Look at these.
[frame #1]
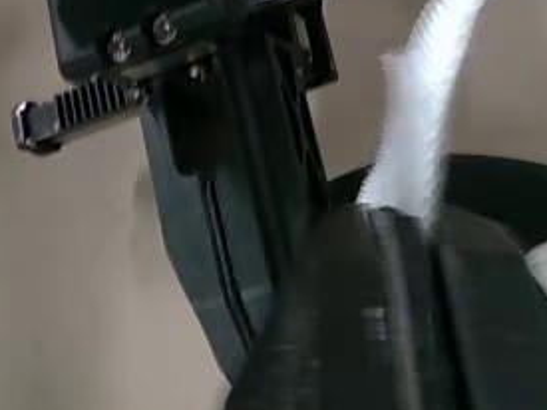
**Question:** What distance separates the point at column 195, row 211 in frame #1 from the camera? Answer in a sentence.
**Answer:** The point at column 195, row 211 in frame #1 sits about 14.9 centimeters away.

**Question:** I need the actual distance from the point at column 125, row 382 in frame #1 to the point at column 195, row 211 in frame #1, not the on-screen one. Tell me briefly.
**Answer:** Somewhere around 8.9 centimeters.

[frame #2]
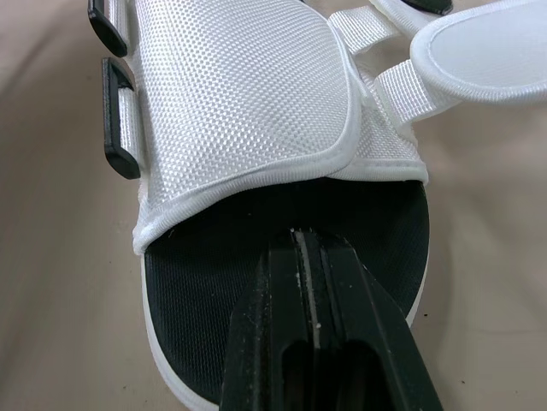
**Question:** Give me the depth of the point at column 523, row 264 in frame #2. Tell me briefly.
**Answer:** About 12.1 centimeters.

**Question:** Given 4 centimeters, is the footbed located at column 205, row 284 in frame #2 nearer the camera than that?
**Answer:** no

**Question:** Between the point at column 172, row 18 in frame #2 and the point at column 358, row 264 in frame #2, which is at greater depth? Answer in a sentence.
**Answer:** That would be the point at column 172, row 18 in frame #2.

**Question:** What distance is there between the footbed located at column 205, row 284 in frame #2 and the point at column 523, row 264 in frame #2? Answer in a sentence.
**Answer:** That's roughly 11.4 centimeters.

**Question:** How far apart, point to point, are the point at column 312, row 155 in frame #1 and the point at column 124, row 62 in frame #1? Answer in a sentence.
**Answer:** It comes to 4.1 centimeters.

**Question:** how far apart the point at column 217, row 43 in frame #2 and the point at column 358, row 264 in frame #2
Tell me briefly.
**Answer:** About 7.3 centimeters apart.

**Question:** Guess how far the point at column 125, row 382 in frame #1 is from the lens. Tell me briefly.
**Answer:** Roughly 22.0 centimeters from the viewpoint.

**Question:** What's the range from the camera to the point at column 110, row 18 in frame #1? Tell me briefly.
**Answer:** 13.7 centimeters from the camera.

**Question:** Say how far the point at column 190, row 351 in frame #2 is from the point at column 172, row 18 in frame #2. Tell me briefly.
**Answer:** Close to 9.7 centimeters.

